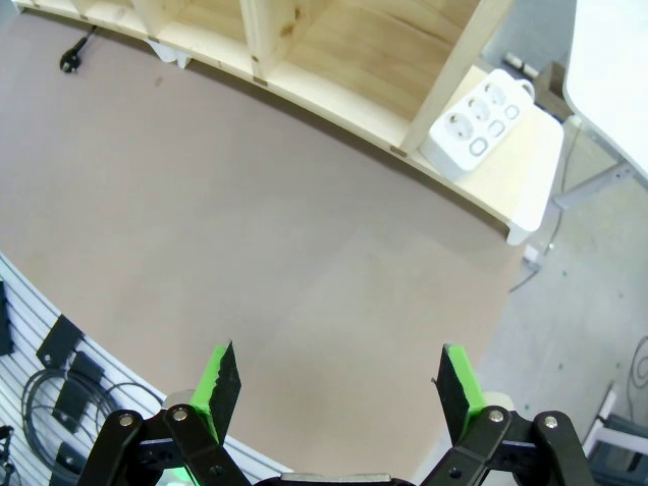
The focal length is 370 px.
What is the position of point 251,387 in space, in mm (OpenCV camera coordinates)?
(-88, 174, 416)

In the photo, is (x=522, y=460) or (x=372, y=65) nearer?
(x=522, y=460)

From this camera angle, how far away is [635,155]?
1.809 ft

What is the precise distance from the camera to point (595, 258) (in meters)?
1.48

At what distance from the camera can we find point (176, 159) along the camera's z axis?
46.5cm

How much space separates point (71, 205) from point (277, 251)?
31.3cm

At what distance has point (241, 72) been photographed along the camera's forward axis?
16.80 inches

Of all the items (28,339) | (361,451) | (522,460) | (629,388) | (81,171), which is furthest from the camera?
(629,388)

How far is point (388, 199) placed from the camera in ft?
1.55

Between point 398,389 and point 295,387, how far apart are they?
12.7 centimetres

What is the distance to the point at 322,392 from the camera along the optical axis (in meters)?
0.42

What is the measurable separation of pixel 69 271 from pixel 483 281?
1.854ft

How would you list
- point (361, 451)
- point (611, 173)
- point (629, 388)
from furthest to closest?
point (629, 388) → point (611, 173) → point (361, 451)

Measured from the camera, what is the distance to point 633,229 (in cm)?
152.7

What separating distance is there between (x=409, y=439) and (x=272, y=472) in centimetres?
22.0

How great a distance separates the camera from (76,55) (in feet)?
1.59

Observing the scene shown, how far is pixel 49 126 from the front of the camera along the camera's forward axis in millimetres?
466

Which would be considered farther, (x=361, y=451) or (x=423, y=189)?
(x=423, y=189)

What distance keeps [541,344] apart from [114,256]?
1.61 meters

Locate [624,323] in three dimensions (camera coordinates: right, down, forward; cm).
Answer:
(155.5, 40.6, 142.6)

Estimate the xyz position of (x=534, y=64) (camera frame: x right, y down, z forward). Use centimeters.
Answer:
(119.6, -102.3, 169.2)

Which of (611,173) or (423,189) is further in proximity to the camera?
(611,173)

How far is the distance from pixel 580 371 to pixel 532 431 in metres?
1.81
